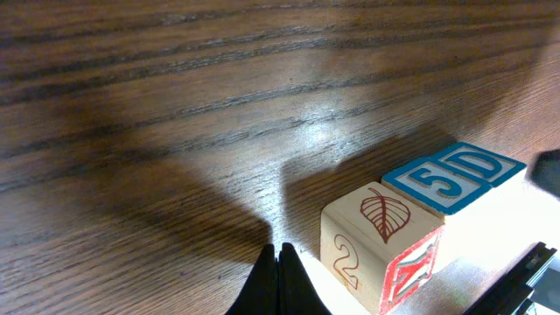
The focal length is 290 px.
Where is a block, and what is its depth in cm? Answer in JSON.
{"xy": [380, 232], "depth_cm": 9.0}
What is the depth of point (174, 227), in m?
0.074
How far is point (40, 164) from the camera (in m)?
0.053
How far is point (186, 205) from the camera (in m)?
0.073
